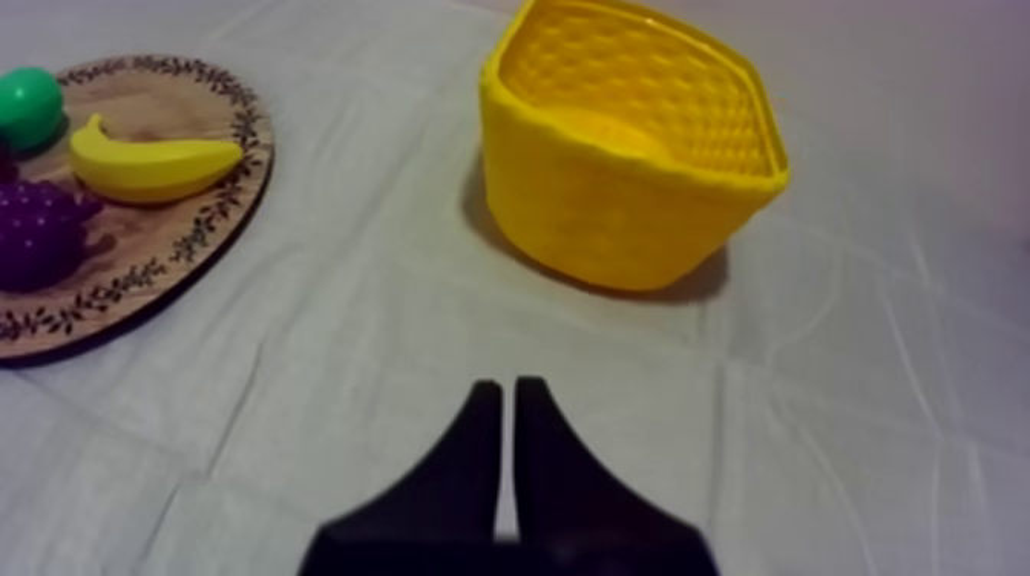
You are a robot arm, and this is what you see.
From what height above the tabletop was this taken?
10.1 inches.
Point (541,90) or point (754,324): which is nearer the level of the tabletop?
Point (754,324).
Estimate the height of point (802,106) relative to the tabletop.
0.7 inches.
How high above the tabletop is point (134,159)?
1.4 inches.
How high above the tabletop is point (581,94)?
0.8 inches.
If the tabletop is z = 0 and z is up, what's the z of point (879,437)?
0.0 inches.
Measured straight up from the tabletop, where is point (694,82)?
2.6 inches.
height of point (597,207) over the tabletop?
2.6 inches.
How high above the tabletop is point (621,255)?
1.4 inches.
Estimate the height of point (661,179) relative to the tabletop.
3.9 inches.
